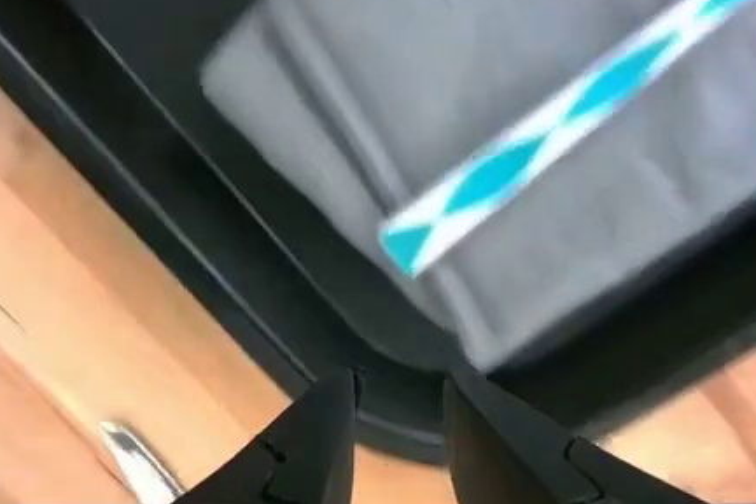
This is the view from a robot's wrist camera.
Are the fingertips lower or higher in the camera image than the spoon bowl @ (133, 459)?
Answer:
higher
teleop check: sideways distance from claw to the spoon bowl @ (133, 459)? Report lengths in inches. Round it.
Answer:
left by 4 in
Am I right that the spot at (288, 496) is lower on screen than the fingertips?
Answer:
yes
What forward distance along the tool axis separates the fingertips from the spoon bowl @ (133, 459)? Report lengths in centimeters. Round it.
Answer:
7 cm
